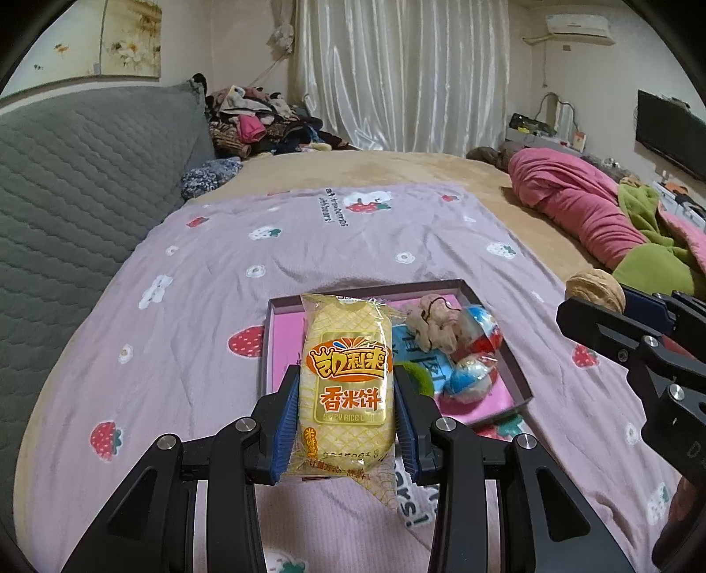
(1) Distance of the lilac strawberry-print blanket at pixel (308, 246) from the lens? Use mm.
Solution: 522 mm
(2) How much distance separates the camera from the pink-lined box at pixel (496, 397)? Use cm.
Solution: 28.5 cm
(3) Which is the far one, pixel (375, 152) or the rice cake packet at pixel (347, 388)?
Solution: Pixel (375, 152)
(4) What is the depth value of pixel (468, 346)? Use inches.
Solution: 12.0 in
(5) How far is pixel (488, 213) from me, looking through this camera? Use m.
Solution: 0.658 m
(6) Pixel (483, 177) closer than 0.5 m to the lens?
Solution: Nope
